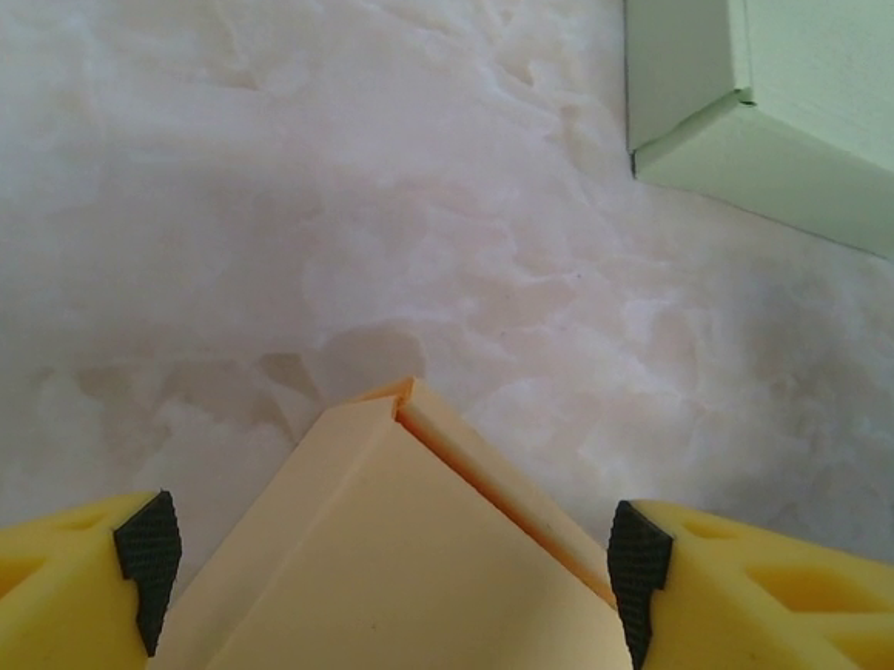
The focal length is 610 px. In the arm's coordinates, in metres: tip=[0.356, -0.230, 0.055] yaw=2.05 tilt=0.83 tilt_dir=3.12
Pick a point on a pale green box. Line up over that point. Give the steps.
Pale green box: pixel (762, 30)
Where the gripper would land: (395, 526)
Gap right in the picture ≈ 0.115 m
Gap up in the picture ≈ 0.128 m
Picture right, in the arm's axes = (cos(yaw), sin(yaw)) = (cos(2.05), sin(2.05)) = (-0.461, 0.887)
Picture up, in the arm's axes = (-sin(yaw), cos(yaw)) = (-0.887, -0.461)
Move = gap right × picture right + gap up × picture up = 0.115 × (-0.461, 0.887) + 0.128 × (-0.887, -0.461) = (-0.167, 0.043) m
New position = tip + move = (0.356, -0.230) + (-0.167, 0.043) = (0.189, -0.187) m
Length of the move = √((-0.167)² + 0.043²) = 0.172 m
Lined up before the move (within 0.02 m)? 0.172 ≥ 0.02, so no
